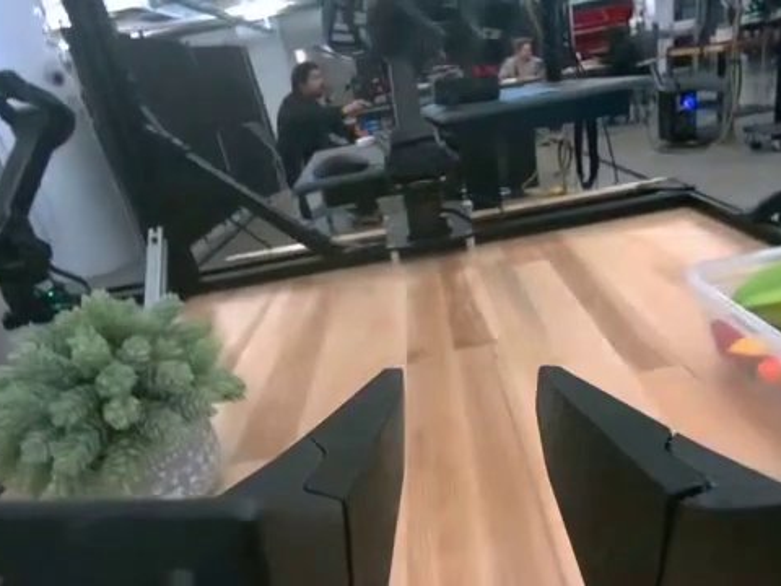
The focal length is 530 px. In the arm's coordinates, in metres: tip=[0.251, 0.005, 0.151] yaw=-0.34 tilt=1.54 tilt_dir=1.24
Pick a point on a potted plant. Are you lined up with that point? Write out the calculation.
Potted plant: pixel (111, 383)
Spot straight below the gripper: below the image
Gap right in the image ≈ -0.192 m
Gap up in the image ≈ 0.152 m
Image right, in the arm's axes = (cos(yaw), sin(yaw)) = (cos(-0.34), sin(-0.34)) = (0.943, -0.333)
Image up, in the arm's axes = (-sin(yaw), cos(yaw)) = (0.333, 0.943)
Move = gap right * image right + gap up * image up = -0.192 * (0.943, -0.333) + 0.152 * (0.333, 0.943) = (-0.130, 0.207) m
Target = tip + move = (0.251, 0.005) + (-0.130, 0.207) = (0.121, 0.212) m
Distance to move = sqrt((-0.130)^2 + 0.207^2) = 0.244 m
Lined up (within 0.02 m)? 0.244 >= 0.02, so no
